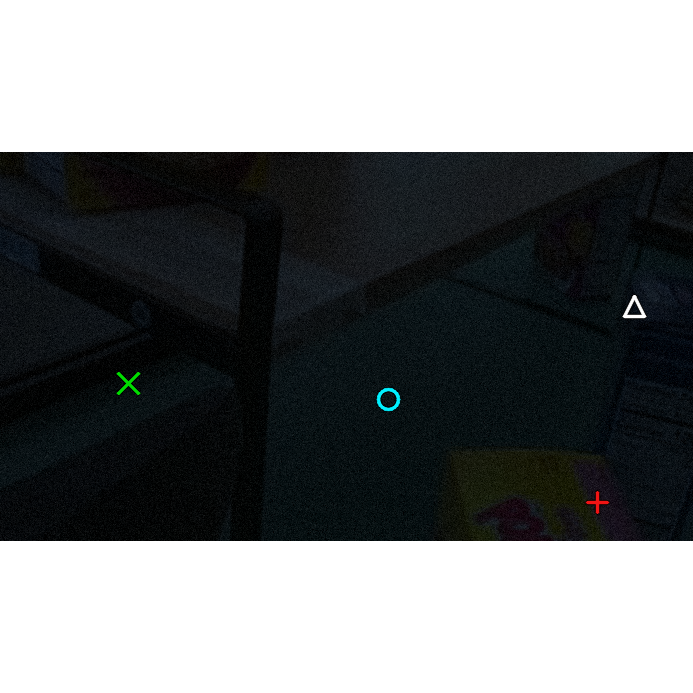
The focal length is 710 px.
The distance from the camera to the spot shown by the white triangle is 0.275 m.
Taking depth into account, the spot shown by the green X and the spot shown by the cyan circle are 0.150 m apart.
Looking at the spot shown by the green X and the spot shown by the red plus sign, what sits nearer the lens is the spot shown by the red plus sign.
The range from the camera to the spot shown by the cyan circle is 0.436 m.
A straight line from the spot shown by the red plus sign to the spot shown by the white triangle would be 0.134 m long.
